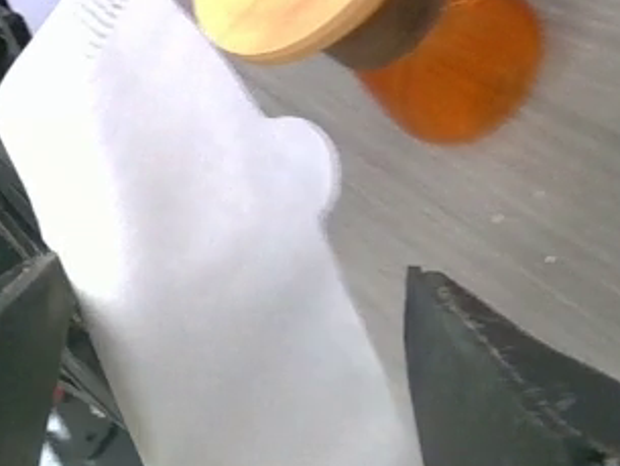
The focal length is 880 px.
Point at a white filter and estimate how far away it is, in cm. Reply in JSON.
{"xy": [181, 184], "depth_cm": 13.2}
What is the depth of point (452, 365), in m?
0.11
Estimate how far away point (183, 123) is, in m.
0.13
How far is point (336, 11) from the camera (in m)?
0.34
